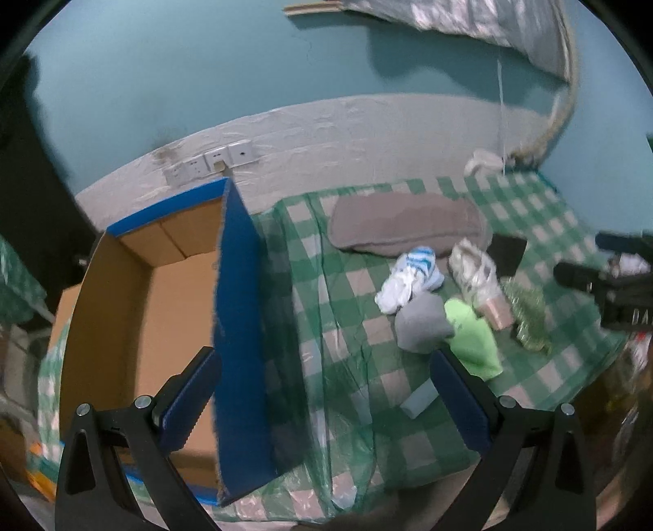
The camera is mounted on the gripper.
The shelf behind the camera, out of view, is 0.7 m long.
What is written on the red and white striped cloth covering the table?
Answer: The cloth is green and white checked.
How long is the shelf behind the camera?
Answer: 0.7 m
Can you tell me whether the point at x=131, y=170 or the point at x=334, y=299 is closer to the camera?
Answer: point at x=334, y=299
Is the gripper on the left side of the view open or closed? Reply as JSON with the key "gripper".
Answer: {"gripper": "open"}
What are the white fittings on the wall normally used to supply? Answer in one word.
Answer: Electricity
